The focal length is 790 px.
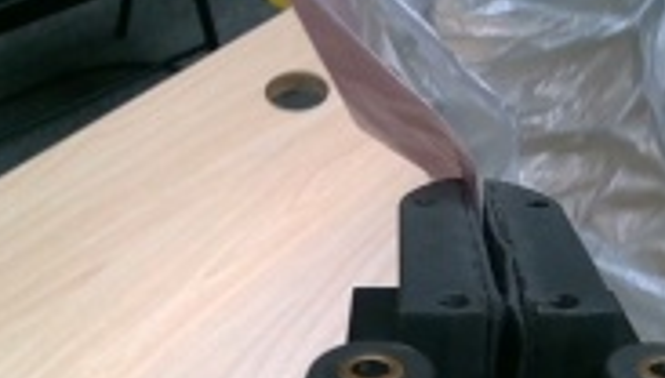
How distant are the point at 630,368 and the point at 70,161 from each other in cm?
54.3

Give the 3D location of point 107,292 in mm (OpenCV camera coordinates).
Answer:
(-134, 63, 489)

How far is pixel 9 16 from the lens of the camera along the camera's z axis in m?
1.149

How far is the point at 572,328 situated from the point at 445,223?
0.029 m

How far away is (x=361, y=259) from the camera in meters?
0.501

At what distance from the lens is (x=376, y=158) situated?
0.568 metres

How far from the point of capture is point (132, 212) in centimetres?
53.5

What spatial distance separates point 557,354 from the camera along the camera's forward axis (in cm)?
7.9

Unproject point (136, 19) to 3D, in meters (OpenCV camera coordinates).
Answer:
(-0.425, -0.370, 1.791)

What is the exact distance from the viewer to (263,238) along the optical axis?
0.517 m

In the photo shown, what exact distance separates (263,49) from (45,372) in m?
0.320

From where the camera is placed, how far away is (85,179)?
22.01 inches

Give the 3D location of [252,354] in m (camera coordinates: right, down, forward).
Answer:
(-0.045, 0.095, 0.454)

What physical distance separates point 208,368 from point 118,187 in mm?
165

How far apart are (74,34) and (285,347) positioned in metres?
1.462

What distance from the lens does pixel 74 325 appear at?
18.60 inches

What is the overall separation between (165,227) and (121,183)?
0.179 ft

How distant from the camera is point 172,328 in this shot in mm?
469
